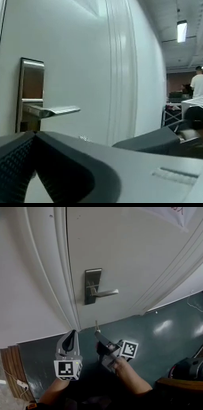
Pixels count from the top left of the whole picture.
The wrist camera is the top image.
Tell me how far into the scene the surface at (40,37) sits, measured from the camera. Estimated at 0.304 meters.
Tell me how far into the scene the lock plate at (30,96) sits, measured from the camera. Estimated at 0.289 meters.
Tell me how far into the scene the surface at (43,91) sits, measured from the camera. Estimated at 0.322 meters.
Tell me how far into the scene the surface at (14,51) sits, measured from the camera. Estimated at 0.243 meters.
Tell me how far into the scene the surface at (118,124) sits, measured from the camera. Estimated at 0.827 meters.
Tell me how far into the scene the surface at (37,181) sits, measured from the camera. Estimated at 0.359 meters.
